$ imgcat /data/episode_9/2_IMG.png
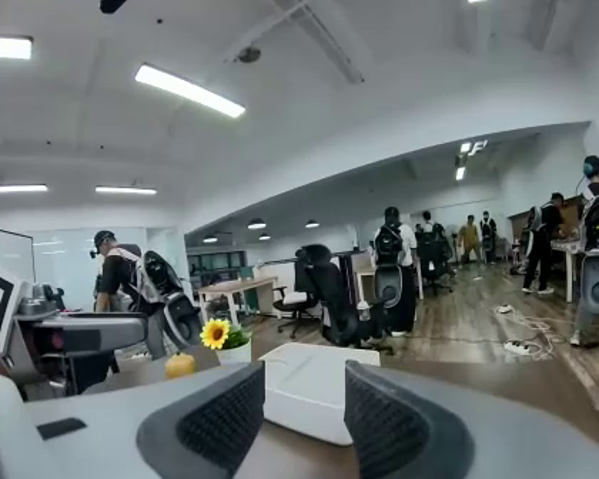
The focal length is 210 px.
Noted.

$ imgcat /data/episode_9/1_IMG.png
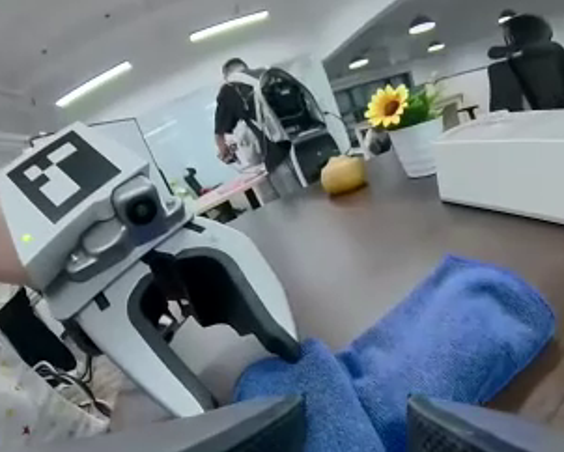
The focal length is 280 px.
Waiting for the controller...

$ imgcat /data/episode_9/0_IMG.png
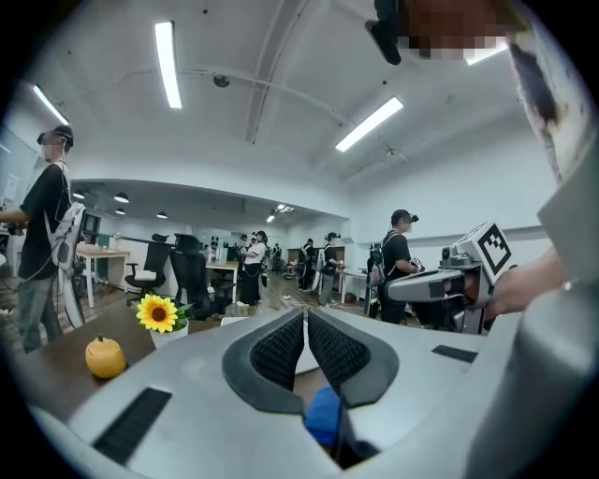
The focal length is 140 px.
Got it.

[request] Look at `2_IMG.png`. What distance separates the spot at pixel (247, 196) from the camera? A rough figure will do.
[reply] roughly 3.9 m
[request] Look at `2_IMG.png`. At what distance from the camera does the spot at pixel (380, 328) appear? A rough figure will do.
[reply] roughly 1.5 m
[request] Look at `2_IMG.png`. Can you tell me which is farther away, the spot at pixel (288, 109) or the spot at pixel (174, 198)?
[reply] the spot at pixel (174, 198)
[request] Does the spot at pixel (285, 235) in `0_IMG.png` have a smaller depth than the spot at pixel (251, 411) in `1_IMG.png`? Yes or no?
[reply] no
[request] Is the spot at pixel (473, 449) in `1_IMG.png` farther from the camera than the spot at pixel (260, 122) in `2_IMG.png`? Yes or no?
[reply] no
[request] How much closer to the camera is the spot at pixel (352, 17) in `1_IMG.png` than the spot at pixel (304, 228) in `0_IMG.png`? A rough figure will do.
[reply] 1.5 m
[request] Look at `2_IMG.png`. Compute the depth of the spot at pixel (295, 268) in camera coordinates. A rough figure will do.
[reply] roughly 3.2 m
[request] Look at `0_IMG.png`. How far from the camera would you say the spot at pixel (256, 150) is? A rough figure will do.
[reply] roughly 2.6 m
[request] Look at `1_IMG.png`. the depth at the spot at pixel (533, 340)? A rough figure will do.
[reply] roughly 0.1 m
